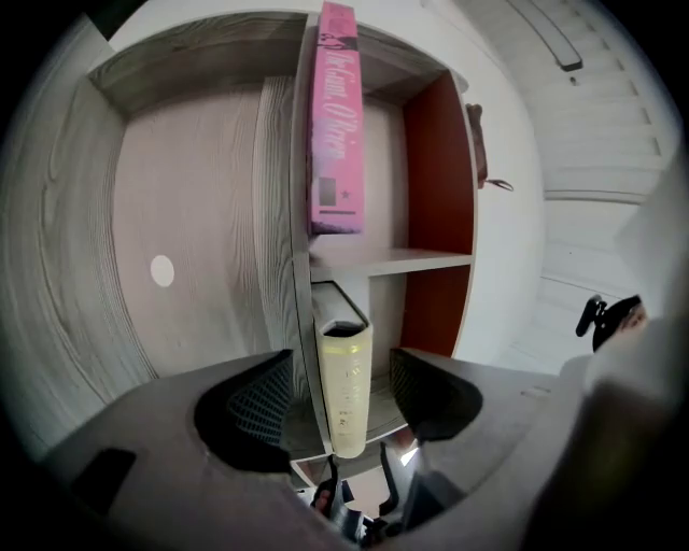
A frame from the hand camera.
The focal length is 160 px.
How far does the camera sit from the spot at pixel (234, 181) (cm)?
The depth is 18.3 centimeters.
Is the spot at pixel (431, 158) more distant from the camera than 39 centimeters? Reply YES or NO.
NO
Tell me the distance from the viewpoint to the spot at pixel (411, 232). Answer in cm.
I'd say 28.7 centimeters.
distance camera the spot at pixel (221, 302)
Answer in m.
Close to 0.211 meters.
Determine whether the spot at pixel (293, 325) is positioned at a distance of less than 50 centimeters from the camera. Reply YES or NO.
YES
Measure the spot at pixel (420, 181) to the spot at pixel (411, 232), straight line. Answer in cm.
Somewhere around 9.4 centimeters.
